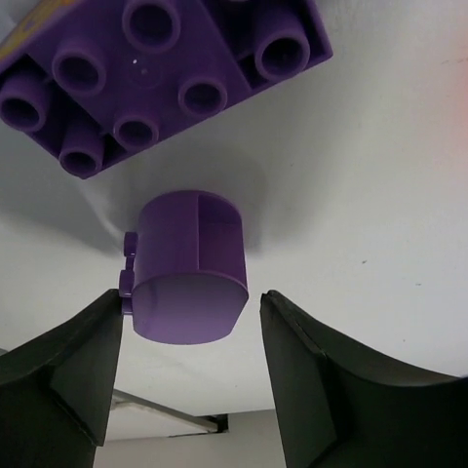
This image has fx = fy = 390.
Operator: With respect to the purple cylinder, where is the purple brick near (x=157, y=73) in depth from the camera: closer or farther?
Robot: closer
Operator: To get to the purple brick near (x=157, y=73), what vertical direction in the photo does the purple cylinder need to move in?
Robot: up
